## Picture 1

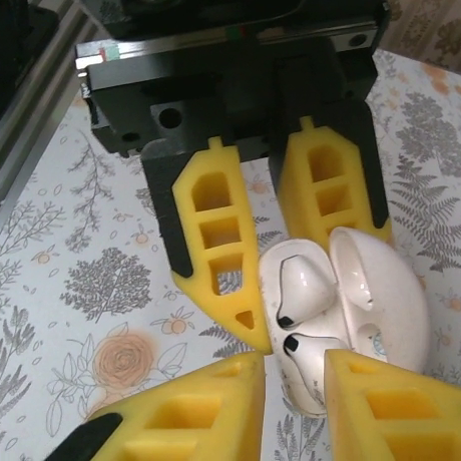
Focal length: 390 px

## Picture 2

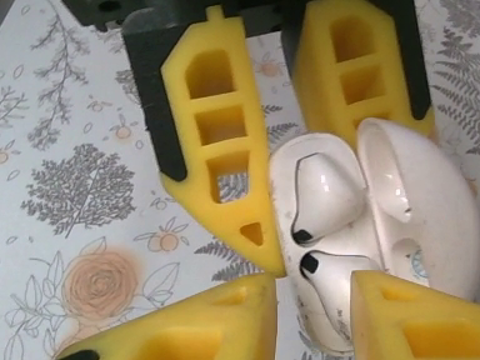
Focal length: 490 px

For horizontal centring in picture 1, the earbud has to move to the left.
